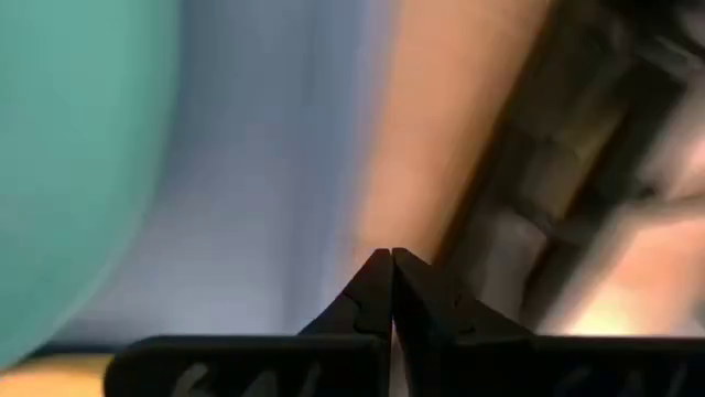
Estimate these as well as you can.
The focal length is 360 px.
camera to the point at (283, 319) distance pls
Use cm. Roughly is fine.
16 centimetres
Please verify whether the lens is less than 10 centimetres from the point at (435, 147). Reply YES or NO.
NO
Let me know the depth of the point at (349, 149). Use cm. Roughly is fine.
14 centimetres
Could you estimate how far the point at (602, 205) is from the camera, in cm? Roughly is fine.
18 centimetres
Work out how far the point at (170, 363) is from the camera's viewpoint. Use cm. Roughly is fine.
4 centimetres
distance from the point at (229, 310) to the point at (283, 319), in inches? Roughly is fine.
1 inch
